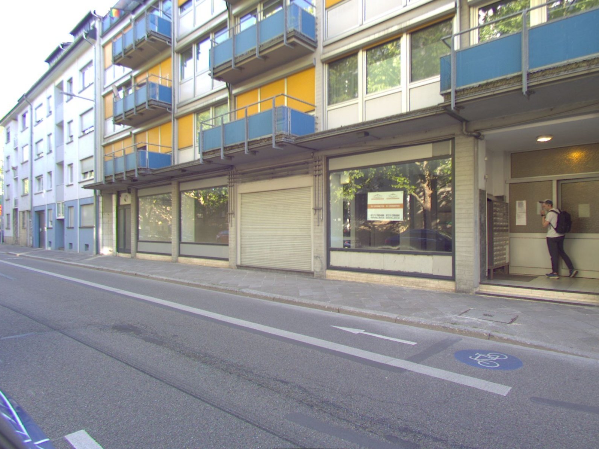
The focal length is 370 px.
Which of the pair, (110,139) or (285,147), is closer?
(285,147)

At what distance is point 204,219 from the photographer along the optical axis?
21.4 m

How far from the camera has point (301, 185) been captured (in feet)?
36.5

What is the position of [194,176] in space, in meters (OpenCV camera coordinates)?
(-4.10, -1.82, 14.71)

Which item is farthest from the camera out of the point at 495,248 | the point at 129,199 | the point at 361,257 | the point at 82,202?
the point at 82,202

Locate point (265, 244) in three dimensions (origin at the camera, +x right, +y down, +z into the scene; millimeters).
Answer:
(-1111, 646, 12213)

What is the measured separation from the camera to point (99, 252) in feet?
70.4

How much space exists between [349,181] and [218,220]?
13345 millimetres

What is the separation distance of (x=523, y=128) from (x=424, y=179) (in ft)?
24.3

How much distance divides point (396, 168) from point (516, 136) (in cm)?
280

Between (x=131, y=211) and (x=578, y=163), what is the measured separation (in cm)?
1794

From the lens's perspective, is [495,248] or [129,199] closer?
[495,248]

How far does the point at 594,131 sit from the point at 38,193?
1439 inches

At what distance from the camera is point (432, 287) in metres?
8.35

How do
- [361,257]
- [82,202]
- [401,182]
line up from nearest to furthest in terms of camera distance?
[361,257] → [401,182] → [82,202]

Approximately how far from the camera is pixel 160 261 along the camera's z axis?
16.8 m

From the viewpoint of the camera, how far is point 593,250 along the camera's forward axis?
834cm

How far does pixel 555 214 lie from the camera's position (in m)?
8.24

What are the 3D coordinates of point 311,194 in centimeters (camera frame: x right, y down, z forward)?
(35, -84, 1079)

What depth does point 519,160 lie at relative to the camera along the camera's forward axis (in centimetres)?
931

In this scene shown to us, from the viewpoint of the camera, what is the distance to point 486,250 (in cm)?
800

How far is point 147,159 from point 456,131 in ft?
39.3
